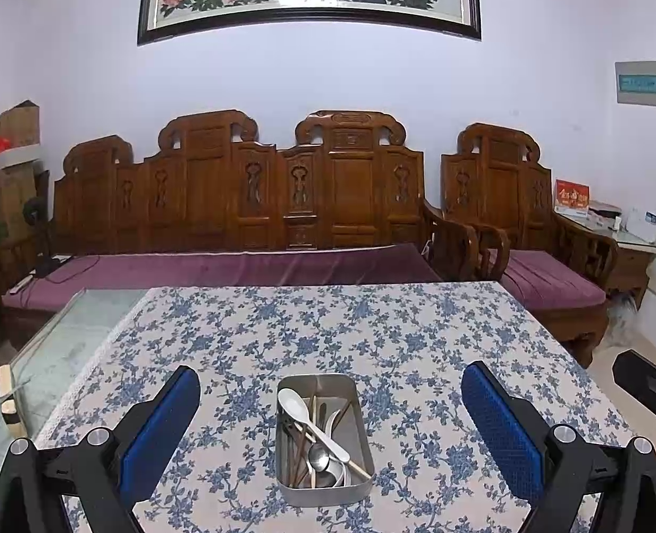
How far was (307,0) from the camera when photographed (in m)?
1.210

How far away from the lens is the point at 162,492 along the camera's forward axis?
326mm

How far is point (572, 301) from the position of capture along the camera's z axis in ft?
3.369

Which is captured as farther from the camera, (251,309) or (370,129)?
(370,129)

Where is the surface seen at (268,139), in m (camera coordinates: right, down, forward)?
(-0.287, -0.615, 1.477)

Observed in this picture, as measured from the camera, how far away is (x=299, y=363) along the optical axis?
61.0cm

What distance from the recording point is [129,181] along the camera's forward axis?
4.752ft

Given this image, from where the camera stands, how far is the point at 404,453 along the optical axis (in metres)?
0.412

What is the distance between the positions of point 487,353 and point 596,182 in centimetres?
175.5

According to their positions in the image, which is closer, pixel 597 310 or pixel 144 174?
pixel 597 310

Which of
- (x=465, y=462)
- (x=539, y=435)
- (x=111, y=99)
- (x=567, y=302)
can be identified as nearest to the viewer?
(x=539, y=435)

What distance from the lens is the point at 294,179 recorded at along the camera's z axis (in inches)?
58.56

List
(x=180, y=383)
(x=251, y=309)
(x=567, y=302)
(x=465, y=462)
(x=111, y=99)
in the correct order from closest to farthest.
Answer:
(x=180, y=383), (x=465, y=462), (x=251, y=309), (x=567, y=302), (x=111, y=99)

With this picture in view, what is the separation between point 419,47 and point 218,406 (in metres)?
1.696

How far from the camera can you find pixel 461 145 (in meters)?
1.484

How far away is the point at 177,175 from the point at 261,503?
1512 mm

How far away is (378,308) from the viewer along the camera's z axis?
80.2 cm

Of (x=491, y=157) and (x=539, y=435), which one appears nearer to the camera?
(x=539, y=435)

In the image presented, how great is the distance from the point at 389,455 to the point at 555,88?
6.707ft

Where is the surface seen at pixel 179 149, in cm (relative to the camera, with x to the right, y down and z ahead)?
(-74.3, -58.7, 143.5)

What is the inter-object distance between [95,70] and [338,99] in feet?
4.696

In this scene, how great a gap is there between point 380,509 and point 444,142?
5.215ft

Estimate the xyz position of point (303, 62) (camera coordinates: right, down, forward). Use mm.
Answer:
(-122, -985, 1348)
